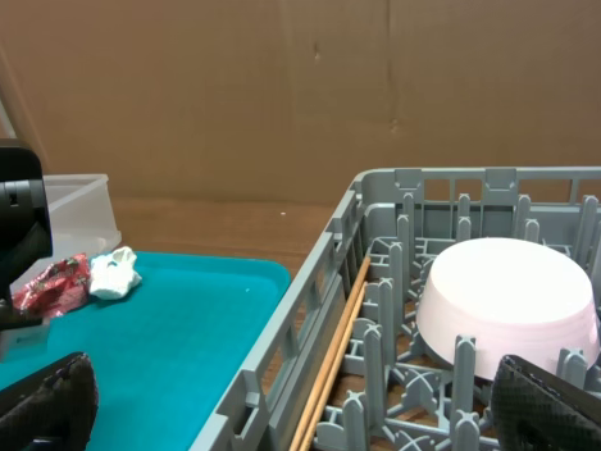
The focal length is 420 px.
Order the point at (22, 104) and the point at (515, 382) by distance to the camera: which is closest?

the point at (515, 382)

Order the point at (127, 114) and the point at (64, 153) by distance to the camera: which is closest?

the point at (127, 114)

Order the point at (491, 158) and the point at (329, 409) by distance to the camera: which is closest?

the point at (329, 409)

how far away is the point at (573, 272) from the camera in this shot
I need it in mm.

269 millimeters

